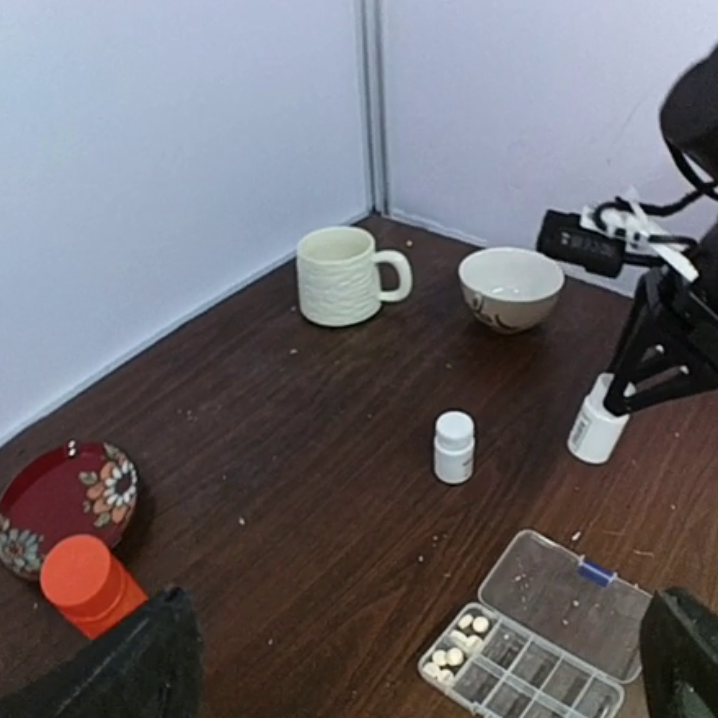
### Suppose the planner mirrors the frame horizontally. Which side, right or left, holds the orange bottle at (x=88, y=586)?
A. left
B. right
B

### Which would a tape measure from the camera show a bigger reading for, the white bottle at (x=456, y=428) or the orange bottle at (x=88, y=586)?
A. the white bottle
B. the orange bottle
A

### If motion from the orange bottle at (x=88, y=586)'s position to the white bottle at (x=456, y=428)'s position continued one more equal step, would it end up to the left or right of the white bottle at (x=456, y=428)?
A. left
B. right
B

